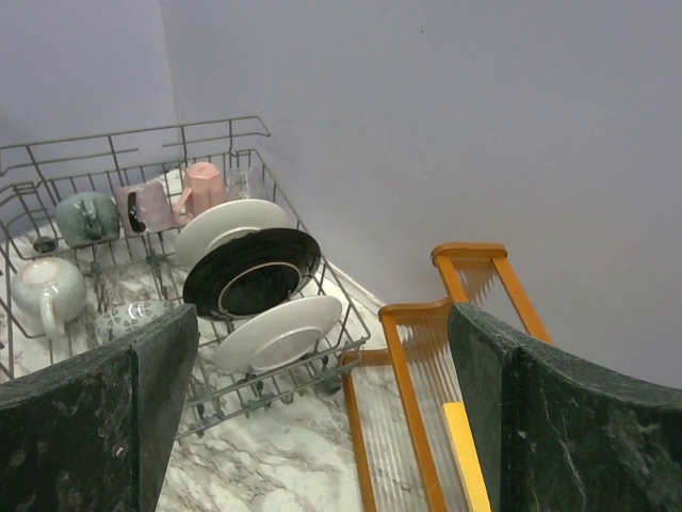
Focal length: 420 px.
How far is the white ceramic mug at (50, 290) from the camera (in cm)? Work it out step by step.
True size ≈ 10.4 cm
Edges: (26, 266), (77, 316)
Size in the image = √((77 - 26)² + (316 - 266)²) = 71 px
Distance from the camera = focal length · true size / size in the image = 420 · 10.4 / 71 = 61.5 cm
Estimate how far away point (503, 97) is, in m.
0.532
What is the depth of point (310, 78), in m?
0.705
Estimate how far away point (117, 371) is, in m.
0.093
